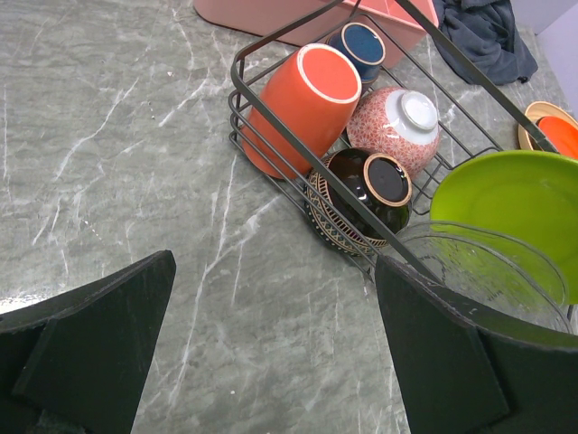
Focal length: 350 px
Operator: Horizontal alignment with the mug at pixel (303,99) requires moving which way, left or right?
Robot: Right
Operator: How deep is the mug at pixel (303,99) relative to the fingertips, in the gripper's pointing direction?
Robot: 157 millimetres
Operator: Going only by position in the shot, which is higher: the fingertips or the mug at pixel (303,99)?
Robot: The mug at pixel (303,99)
